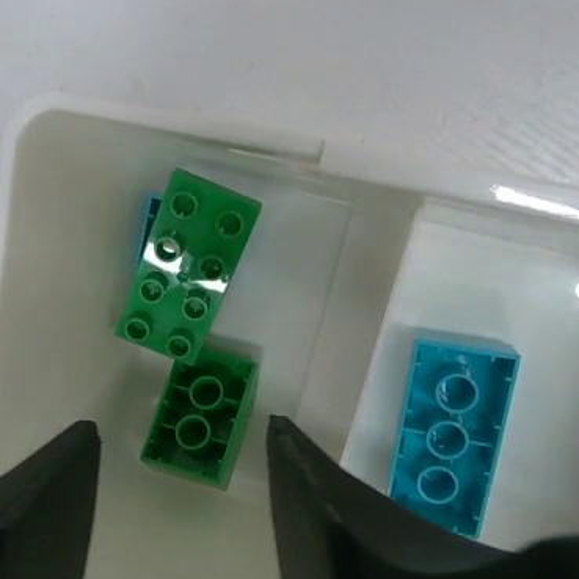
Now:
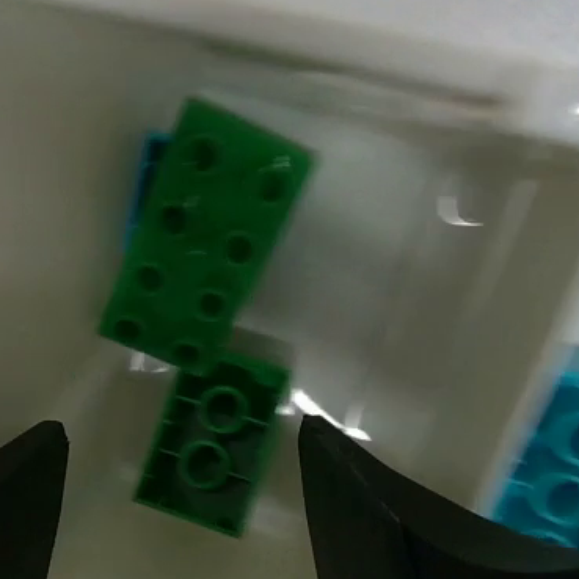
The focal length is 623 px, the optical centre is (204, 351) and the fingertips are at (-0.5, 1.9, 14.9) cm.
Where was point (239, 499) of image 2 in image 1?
[219, 456]
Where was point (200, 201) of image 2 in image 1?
[184, 237]
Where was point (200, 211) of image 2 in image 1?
[184, 243]
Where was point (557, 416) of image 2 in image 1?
[439, 379]
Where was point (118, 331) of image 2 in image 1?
[130, 332]
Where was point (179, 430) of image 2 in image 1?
[175, 412]
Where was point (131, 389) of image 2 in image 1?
[139, 376]
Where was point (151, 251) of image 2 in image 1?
[152, 273]
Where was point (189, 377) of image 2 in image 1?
[182, 367]
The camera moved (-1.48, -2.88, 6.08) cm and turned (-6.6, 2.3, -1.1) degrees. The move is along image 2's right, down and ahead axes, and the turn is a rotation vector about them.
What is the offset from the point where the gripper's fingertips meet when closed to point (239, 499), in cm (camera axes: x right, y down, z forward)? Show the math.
Same point in image 1: (219, 456)
Lens distortion: small
With the camera's turn undone = (219, 456) rotated by (6.6, -2.3, 1.1) degrees = (193, 383)
Disparity in y = 383 - 499 = -116 px
Pixels from centre = 383 - 351 = 32 px
Depth = (focal length * move down - pixels from centre * move ahead) / disparity = (623 * (-2.88) - 32 * 6.08) / (-116) = (-1794.24 - 194.56) / (-116) = -1988.8 / (-116) = 17.1 cm
Right of the camera = (x - centre x) * depth / focal length = (239 - 204) * 17.1 / 623 = 1.0 cm
Down from the camera = (y - centre y) * depth / focal length = (499 - 351) * 17.1 / 623 = 4.1 cm
Offset = (right, down, depth) - fingertips = (1.0, 4.1, 17.1) - (-0.5, 1.9, 14.9) = (1.5, 2.2, 2.2) cm
If I closed now, would that point be between the fingertips? no
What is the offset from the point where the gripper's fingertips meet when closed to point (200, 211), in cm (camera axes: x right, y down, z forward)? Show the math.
Same point in image 1: (184, 243)
Lens distortion: small
With the camera's turn undone = (184, 243) rotated by (6.6, -2.3, 1.1) degrees = (161, 166)
Disparity in y = 166 - 211 = -45 px
Pixels from centre = 166 - 351 = -185 px
Depth = (focal length * move down - pixels from centre * move ahead) / disparity = (623 * (-2.88) - (-185) * 6.08) / (-45) = (-1794.24 - (-1124.8)) / (-45) = -669.44 / (-45) = 14.9 cm
Right of the camera = (x - centre x) * depth / focal length = (200 - 204) * 14.9 / 623 = -0.1 cm
Down from the camera = (y - centre y) * depth / focal length = (211 - 351) * 14.9 / 623 = -3.3 cm
Offset = (right, down, depth) - fingertips = (-0.1, -3.3, 14.9) - (-0.5, 1.9, 14.9) = (0.4, -5.2, 0.0) cm
If I closed now, would that point be between the fingertips? no
